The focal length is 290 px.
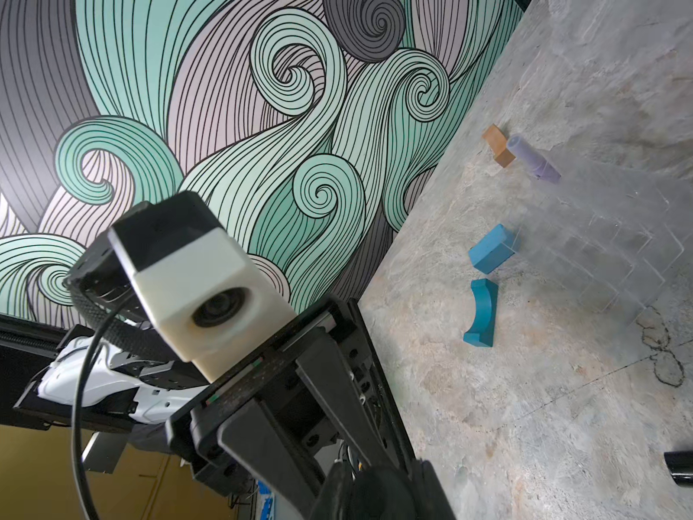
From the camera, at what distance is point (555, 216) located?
0.966 ft

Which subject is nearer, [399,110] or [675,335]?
[675,335]

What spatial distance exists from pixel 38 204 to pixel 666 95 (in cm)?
86.5

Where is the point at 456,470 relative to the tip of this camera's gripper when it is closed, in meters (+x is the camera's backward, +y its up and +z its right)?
(-0.218, -0.168, 0.112)

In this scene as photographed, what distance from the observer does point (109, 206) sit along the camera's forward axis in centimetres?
56.6

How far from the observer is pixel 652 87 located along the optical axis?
248mm

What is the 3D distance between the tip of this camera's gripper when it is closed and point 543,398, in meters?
0.246

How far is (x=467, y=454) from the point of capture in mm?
307

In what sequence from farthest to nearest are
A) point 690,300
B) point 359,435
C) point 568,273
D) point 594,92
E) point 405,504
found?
1. point 594,92
2. point 568,273
3. point 690,300
4. point 359,435
5. point 405,504

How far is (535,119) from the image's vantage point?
0.363 metres

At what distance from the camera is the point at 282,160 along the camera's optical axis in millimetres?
582

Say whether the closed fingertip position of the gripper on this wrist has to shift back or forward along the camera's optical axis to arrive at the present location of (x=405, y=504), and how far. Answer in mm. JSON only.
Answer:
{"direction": "back", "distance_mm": 26}

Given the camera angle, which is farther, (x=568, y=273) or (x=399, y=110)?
(x=399, y=110)

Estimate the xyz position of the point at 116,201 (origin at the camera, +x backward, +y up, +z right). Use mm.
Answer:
(-565, 97, -404)

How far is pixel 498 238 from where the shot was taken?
321 mm

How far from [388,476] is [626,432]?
0.242 meters

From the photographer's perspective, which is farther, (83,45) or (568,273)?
(83,45)

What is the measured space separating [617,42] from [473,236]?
25.4cm

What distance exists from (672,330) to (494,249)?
0.528 feet

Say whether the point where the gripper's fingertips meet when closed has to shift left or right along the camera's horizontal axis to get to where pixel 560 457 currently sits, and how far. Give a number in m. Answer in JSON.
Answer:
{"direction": "right", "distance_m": 0.171}

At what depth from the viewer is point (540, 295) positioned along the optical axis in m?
0.285

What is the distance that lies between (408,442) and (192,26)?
0.599m

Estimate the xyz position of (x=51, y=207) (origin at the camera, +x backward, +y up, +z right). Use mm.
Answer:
(-552, 84, -496)

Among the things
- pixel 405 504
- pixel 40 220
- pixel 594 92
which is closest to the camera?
pixel 405 504

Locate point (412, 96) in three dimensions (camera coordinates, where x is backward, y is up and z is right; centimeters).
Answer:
(-58.5, 31.3, 13.8)

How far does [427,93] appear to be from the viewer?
587mm

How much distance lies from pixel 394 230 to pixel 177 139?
1.481ft
